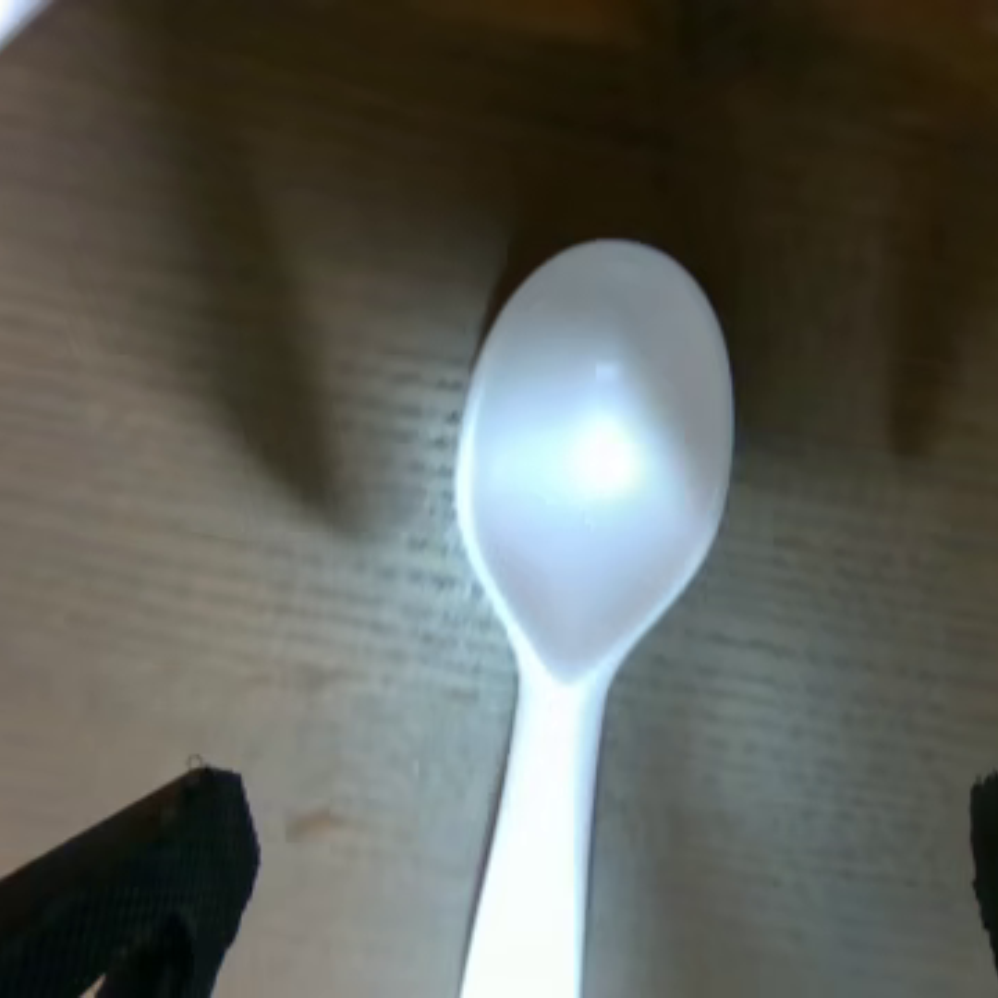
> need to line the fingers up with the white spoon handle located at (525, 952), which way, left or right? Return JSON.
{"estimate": "left"}
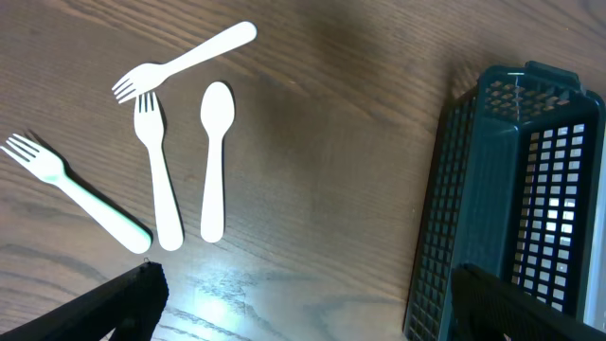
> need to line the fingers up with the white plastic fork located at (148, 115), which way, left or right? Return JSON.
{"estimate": "left"}
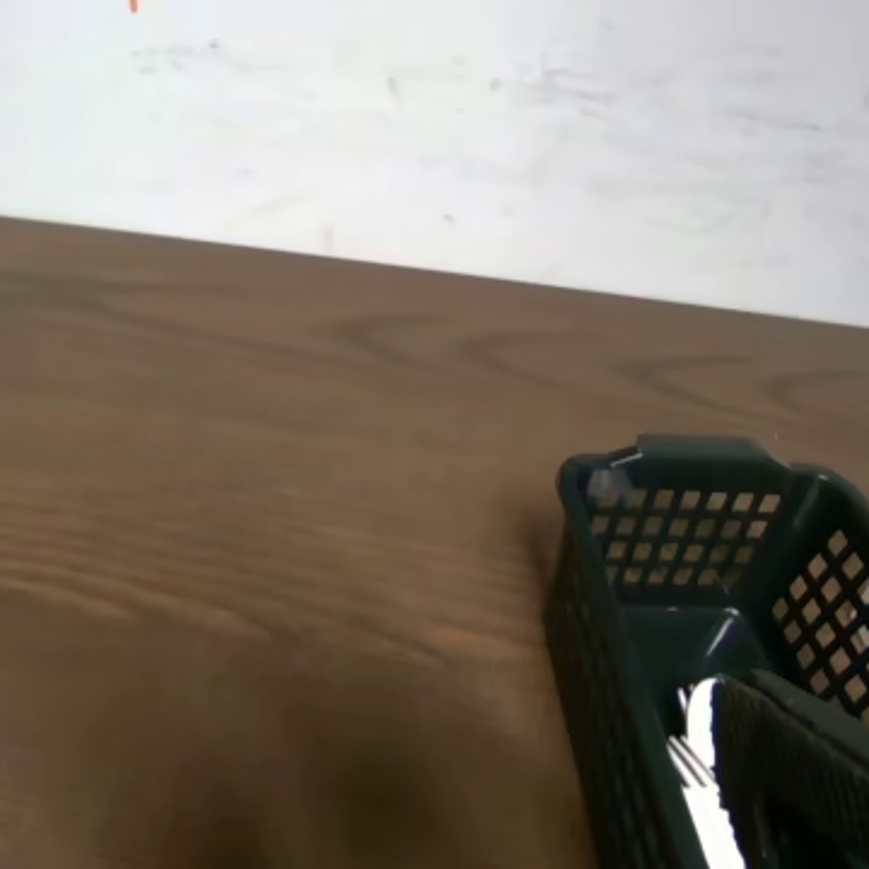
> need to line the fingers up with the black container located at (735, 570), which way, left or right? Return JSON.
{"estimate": "right"}
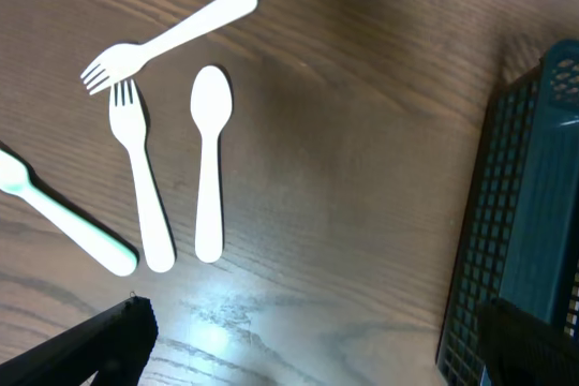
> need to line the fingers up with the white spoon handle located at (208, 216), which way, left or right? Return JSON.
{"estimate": "left"}
